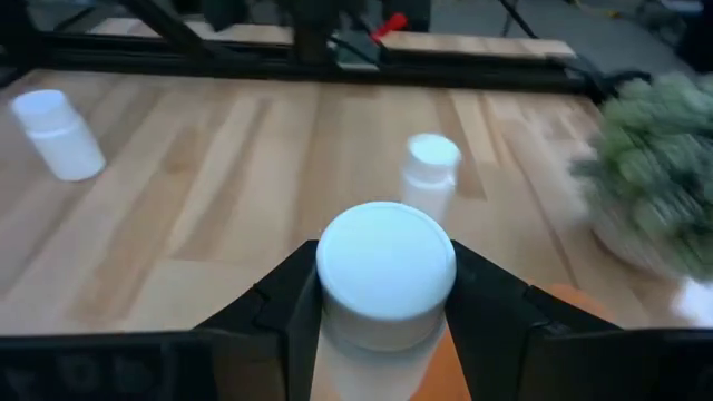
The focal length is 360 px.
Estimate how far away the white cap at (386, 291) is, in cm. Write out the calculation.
Real span ~ 4.0 cm
Opposite edges: (386, 203), (386, 349)
Span in pixels = 349 - 203 = 146 px
Depth = focal length * real span / span in pixels = 360 * 4.0 / 146 = 9.9 cm
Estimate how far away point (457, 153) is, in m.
0.262
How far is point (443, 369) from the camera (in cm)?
22.2
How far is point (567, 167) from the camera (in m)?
0.370
